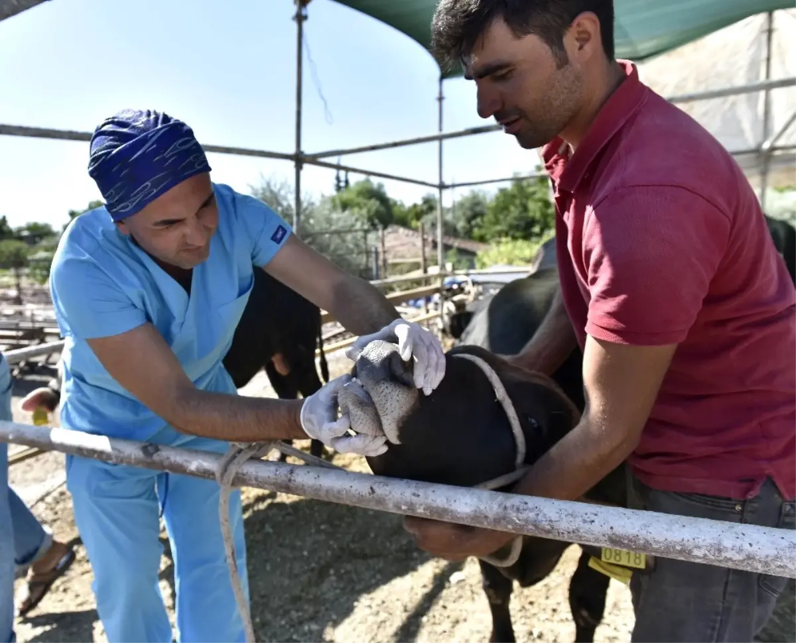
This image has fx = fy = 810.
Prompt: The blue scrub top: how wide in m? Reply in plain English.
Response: 0.57 metres

